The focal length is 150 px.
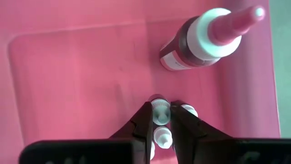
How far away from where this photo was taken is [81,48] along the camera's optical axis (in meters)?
0.167

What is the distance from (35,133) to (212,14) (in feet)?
0.682

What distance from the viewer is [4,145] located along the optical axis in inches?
6.44

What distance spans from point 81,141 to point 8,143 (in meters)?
0.198

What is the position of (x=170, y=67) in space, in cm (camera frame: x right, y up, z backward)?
(2.4, 1.6, -15.7)

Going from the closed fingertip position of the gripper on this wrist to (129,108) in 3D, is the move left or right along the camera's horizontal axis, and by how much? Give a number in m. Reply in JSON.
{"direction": "left", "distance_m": 0.033}

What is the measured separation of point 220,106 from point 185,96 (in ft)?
0.156

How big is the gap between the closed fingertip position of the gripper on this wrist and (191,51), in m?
0.044

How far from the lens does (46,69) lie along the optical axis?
164 mm

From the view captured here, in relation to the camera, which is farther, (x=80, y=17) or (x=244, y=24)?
(x=80, y=17)

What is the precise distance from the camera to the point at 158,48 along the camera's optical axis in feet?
0.577

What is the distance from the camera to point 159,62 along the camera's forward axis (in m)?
0.177

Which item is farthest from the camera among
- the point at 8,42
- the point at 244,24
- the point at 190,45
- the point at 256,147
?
the point at 8,42

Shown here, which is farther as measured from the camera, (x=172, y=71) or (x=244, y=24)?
(x=172, y=71)

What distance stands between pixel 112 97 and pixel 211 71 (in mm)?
126

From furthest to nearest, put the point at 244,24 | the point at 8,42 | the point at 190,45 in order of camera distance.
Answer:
the point at 8,42 → the point at 190,45 → the point at 244,24

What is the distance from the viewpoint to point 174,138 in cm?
9.0

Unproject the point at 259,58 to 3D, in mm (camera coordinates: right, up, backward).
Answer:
(121, 26, -158)

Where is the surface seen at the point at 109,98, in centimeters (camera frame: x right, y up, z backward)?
(-4.5, -1.9, -17.5)

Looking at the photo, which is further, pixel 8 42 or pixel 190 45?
pixel 8 42

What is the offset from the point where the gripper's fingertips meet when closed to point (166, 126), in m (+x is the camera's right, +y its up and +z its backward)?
(0.009, -0.027, -0.045)

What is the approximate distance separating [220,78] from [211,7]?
8.7 centimetres

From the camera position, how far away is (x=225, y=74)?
0.178m

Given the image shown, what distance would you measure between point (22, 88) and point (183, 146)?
0.183 m

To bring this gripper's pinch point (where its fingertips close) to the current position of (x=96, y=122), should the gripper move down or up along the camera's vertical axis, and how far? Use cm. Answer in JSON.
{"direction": "down", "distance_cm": 2.9}

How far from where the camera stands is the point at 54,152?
3.5 centimetres

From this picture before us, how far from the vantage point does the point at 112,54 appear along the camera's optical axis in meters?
0.171
